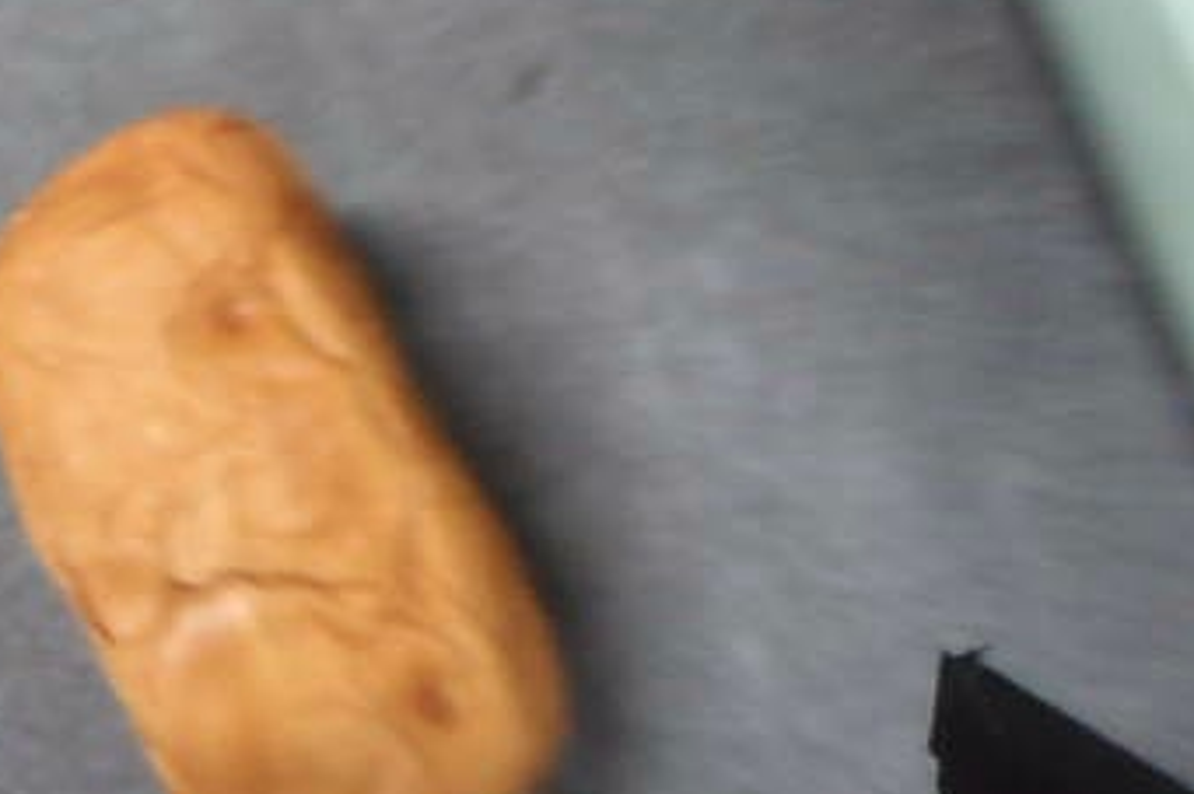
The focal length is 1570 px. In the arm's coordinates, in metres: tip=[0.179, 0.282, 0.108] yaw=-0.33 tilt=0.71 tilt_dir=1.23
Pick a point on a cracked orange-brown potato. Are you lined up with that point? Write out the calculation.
Cracked orange-brown potato: pixel (267, 501)
Going straight down, the gripper lands at: (449, 764)
Offset right in the picture ≈ -0.020 m
Offset up in the picture ≈ 0.026 m
Picture right, in the arm's axes = (cos(yaw), sin(yaw)) = (cos(-0.33), sin(-0.33)) = (0.946, -0.324)
Picture up, in the arm's axes = (-sin(yaw), cos(yaw)) = (0.324, 0.946)
Move = offset right · picture right + offset up · picture up = -0.020 · (0.946, -0.324) + 0.026 · (0.324, 0.946) = (-0.010, 0.031) m
Goal = tip + move = (0.179, 0.282) + (-0.010, 0.031) = (0.169, 0.313) m
Distance to move = √((-0.010)² + 0.031²) = 0.033 m
Lined up (within 0.02 m)? 0.033 ≥ 0.02, so no
